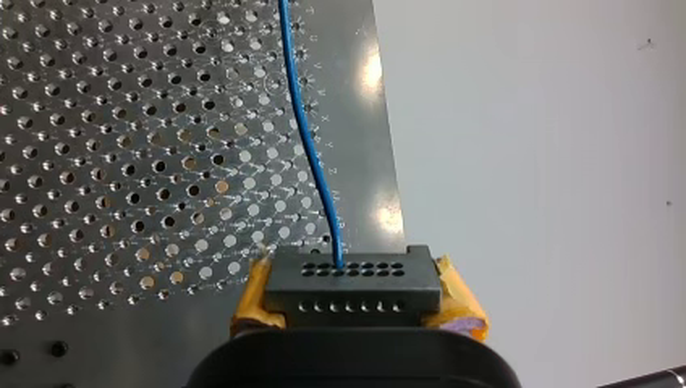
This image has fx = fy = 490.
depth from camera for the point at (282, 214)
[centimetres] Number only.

36.0

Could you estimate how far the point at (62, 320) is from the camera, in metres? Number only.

0.333

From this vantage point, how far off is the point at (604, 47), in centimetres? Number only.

43.0

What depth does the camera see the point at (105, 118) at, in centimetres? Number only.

33.7

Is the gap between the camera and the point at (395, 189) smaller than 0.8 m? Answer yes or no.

yes

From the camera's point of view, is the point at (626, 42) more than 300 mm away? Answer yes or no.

yes

